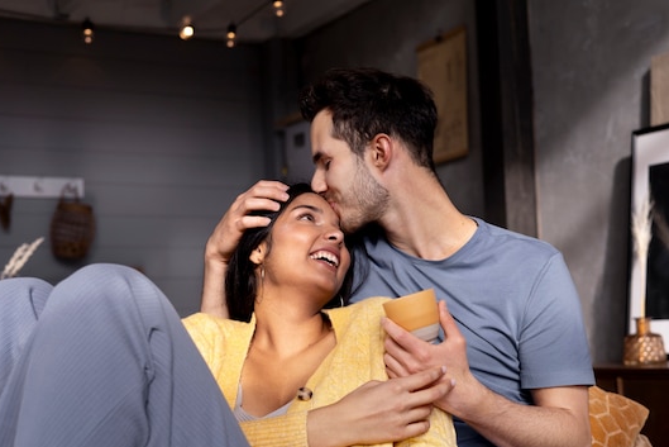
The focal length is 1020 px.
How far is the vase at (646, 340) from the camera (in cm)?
380.3
